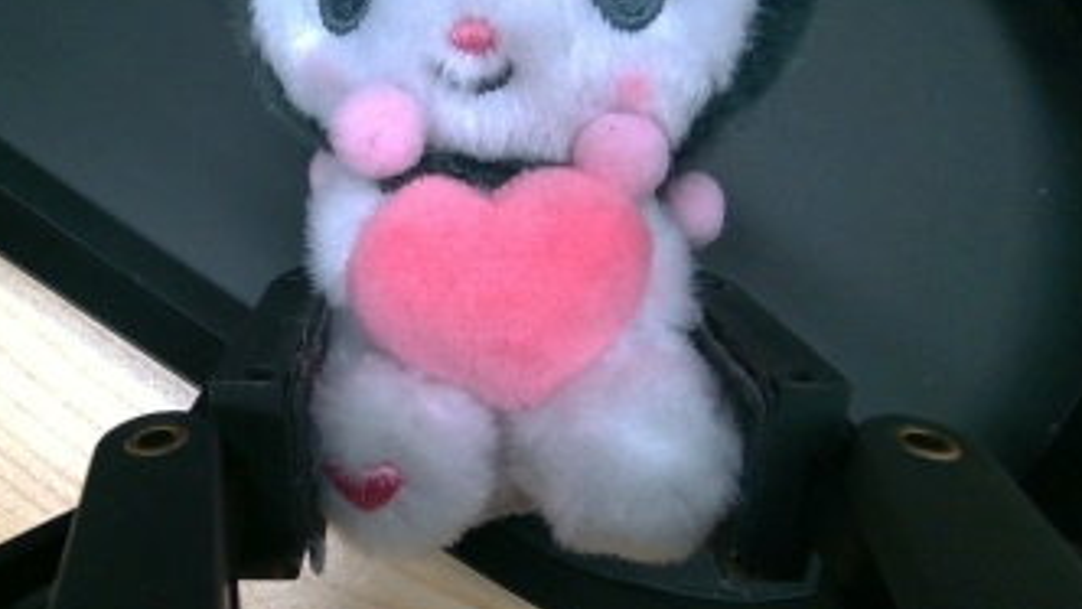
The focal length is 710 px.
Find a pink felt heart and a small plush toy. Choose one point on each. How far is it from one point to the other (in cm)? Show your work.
Pink felt heart: pixel (500, 278), depth ≈ 6.0 cm
Small plush toy: pixel (510, 47), depth ≈ 6.3 cm
Offset in the image plane ≈ 2.1 cm
Depth offset = 6.3 − 6.0 = 0.3 cm
Distance = √(offset in the image plane² + depth offset²) = √(2.1² + 0.3²) = 2.1 cm
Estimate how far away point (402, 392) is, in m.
0.06
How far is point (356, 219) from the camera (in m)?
0.07
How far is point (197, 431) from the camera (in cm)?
6.9
